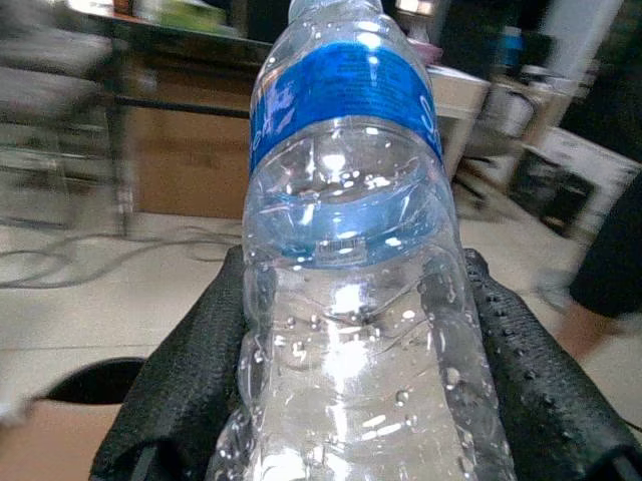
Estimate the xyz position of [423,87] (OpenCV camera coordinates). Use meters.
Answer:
(0.024, -0.035, 0.096)

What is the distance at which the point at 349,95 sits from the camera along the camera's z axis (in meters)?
0.083

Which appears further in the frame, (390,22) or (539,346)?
(390,22)

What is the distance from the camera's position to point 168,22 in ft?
3.682

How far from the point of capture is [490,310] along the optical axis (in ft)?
0.235

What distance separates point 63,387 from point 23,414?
7.3 cm

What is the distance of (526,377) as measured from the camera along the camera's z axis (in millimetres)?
61

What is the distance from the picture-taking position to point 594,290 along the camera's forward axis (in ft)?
3.007

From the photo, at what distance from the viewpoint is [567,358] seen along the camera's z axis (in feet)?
0.206

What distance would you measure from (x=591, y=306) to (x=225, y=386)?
108.6 centimetres

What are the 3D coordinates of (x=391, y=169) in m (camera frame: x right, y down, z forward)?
(0.014, -0.013, 0.079)

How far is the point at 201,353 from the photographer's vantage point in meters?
0.062

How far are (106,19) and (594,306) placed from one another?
140.9 cm

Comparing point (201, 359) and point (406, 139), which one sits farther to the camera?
point (406, 139)

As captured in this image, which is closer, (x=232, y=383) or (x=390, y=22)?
(x=232, y=383)

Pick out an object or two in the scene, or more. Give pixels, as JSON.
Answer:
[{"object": "water bottle", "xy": [346, 252]}]

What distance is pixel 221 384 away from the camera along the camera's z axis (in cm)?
6.1
